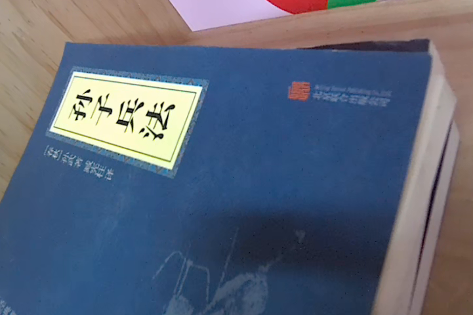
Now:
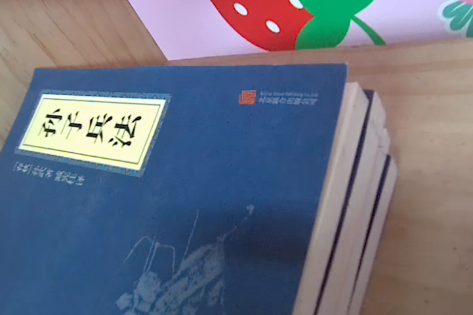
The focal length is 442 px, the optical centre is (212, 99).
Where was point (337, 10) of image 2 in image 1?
out of view
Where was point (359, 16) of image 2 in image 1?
out of view
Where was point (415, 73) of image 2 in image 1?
out of view
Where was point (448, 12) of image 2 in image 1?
out of view
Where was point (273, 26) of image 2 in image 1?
out of view
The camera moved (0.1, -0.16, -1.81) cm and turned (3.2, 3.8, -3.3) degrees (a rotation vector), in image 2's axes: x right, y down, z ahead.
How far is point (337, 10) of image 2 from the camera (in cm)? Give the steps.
Same point in image 1: out of view, so can't triangulate
Estimated depth ≈ 40.8 cm
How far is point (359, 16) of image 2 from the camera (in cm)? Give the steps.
Same point in image 1: out of view, so can't triangulate
Estimated depth ≈ 40.2 cm
